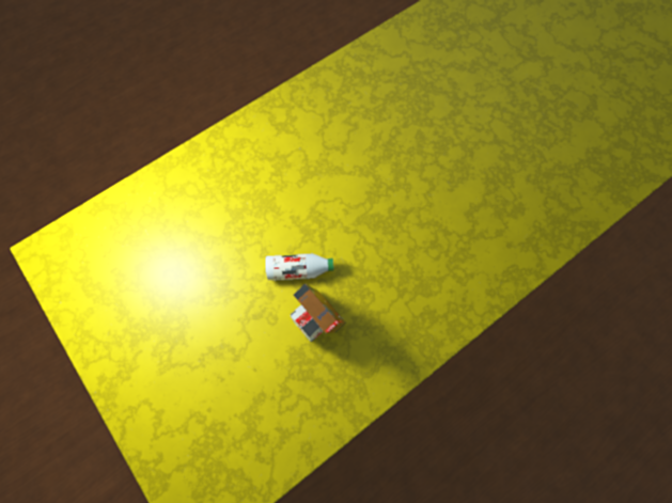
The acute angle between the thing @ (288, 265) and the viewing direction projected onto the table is 83°.
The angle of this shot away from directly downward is 18°.
